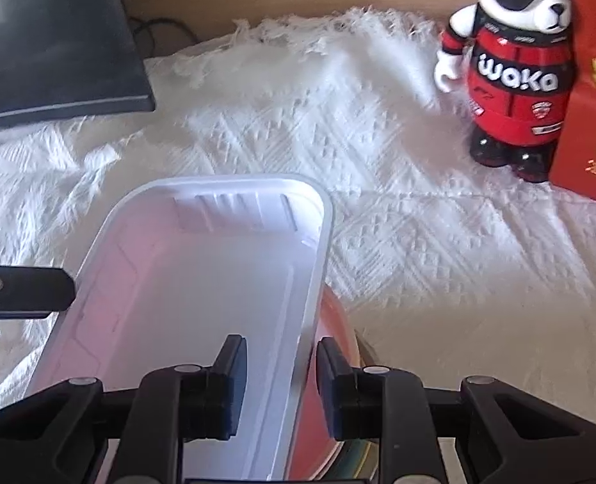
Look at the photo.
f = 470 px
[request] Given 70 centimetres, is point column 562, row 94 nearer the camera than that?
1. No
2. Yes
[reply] 2
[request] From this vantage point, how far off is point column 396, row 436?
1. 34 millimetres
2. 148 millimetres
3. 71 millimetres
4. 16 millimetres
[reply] 3
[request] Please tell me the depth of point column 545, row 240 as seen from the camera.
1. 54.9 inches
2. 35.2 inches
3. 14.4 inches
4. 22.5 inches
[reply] 3
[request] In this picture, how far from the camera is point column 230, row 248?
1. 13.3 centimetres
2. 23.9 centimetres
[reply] 2
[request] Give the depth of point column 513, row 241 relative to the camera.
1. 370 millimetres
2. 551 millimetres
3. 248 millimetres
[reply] 1
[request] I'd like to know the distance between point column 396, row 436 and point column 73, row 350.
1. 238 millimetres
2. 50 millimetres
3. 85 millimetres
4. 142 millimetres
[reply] 4
